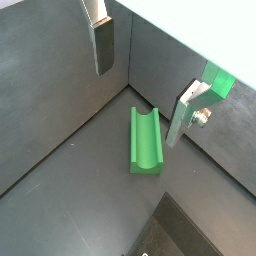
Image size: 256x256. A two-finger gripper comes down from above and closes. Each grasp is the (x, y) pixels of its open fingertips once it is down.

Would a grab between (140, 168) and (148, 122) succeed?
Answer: No

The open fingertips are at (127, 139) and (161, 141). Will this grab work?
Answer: Yes

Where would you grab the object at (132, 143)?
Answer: [[125, 141], [163, 142]]

